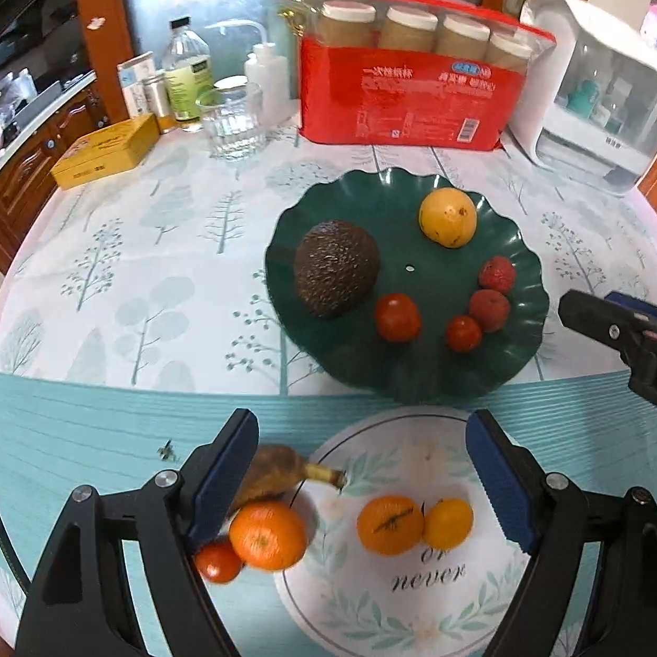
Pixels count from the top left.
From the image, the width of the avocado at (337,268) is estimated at 65 mm.
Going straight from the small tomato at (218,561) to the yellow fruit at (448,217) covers 307 mm.
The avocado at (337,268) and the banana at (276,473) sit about 135 mm from each other.
